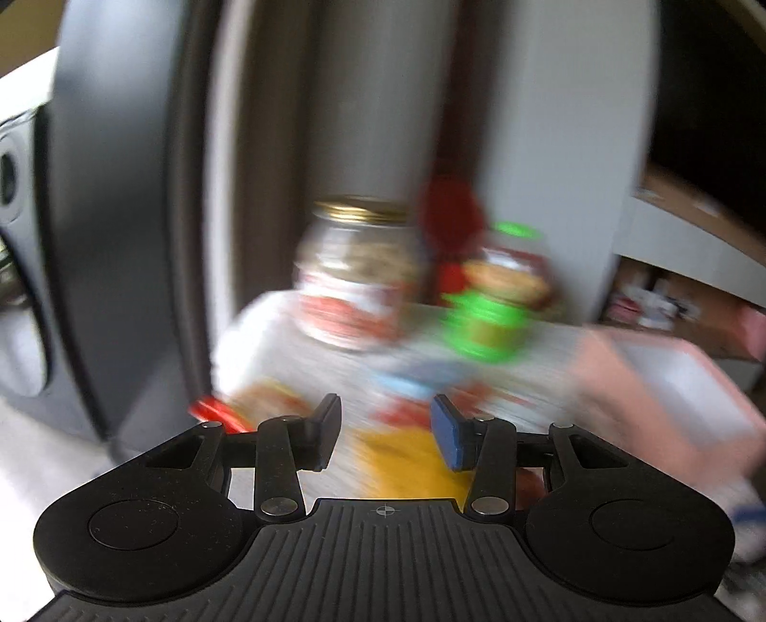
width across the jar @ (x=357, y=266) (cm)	12.3
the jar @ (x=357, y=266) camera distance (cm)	32.6
